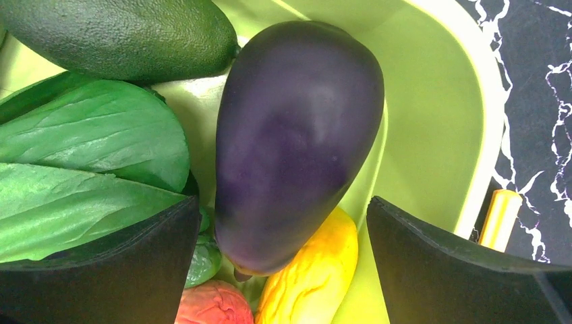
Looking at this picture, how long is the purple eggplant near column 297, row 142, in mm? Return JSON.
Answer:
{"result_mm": 120}
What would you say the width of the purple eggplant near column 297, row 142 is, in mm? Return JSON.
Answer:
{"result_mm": 61}
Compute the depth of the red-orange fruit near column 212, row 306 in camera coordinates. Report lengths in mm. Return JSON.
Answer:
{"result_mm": 160}
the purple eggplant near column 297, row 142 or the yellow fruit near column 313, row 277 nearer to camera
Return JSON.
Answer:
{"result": "purple eggplant"}
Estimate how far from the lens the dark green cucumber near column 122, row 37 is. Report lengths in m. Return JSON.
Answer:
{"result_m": 0.115}
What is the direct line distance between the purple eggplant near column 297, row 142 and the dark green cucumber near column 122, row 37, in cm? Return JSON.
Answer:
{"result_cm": 8.2}
